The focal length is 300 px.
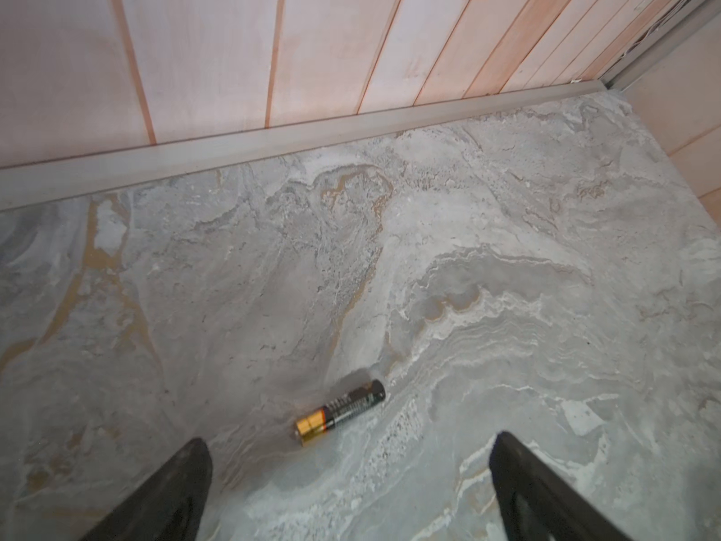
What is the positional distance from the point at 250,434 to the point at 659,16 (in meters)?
0.64

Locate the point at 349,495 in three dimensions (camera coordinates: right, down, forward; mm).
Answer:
(-5, 91, 128)

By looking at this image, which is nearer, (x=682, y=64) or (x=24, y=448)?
(x=24, y=448)

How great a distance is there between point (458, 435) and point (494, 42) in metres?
0.29

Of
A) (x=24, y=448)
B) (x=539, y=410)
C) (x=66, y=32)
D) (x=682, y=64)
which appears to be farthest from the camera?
(x=682, y=64)

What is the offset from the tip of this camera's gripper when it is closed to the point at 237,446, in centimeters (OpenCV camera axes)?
(-4.5, 1.3, 2.5)

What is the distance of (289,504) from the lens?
118mm

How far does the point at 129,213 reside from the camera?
0.433 ft

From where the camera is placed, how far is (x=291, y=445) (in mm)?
126

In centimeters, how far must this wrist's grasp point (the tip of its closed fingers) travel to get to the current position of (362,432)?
5.1

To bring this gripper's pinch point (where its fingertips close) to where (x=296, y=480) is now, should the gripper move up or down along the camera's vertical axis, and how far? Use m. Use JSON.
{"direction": "down", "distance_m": 0.028}

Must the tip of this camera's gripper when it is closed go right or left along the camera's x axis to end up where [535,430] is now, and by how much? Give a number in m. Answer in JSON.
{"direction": "right", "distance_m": 0.107}

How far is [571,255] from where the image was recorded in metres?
0.26

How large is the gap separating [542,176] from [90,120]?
326mm

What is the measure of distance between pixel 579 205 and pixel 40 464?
38.4cm

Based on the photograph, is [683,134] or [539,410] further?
[683,134]

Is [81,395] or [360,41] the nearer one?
[81,395]

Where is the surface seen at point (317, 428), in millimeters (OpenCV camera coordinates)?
(-19, 64, 130)

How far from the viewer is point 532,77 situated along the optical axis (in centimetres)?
36.5

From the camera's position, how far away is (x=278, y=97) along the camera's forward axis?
193 millimetres

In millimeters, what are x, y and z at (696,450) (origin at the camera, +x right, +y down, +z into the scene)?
(253, 127, 235)

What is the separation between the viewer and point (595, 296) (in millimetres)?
251

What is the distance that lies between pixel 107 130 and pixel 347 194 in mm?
128

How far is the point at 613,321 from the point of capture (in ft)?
0.82

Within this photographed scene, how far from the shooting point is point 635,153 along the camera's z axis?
0.39 metres

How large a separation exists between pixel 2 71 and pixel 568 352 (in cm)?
32.5

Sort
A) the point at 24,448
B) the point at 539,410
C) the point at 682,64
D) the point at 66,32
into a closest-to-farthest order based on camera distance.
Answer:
the point at 24,448 → the point at 66,32 → the point at 539,410 → the point at 682,64
